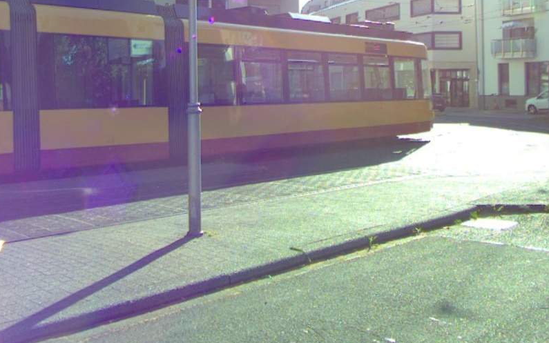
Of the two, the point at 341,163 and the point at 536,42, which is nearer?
the point at 341,163

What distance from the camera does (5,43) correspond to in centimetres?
1021

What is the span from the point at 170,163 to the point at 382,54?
455 inches

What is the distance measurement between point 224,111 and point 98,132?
3356 millimetres

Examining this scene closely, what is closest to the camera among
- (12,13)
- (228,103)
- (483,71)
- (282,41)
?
(12,13)

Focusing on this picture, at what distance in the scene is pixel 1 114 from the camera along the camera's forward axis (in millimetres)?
10230

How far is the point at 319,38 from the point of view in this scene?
17.3 meters

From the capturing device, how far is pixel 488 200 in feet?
30.1

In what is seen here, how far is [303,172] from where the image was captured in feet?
42.5

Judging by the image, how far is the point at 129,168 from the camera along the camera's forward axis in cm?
1222

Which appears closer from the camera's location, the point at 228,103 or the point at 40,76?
the point at 40,76

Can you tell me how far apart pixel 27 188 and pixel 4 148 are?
1209 millimetres

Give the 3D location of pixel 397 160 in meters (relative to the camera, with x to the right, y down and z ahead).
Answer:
(2.51, -0.26, 15.33)

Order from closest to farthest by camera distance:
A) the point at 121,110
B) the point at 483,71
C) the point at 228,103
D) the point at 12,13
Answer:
the point at 12,13 → the point at 121,110 → the point at 228,103 → the point at 483,71

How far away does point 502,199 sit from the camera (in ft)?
30.2

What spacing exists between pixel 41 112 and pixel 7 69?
86 cm

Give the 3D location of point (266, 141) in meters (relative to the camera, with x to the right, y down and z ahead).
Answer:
(-0.19, -0.66, 15.68)

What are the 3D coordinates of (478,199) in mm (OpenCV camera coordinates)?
(2435, 293, 9192)

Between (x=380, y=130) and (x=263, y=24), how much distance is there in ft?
18.7

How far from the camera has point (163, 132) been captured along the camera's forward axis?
513 inches

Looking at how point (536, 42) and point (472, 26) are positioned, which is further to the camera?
point (472, 26)

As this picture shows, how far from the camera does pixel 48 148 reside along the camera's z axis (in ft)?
36.0

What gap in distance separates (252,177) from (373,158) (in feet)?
14.8
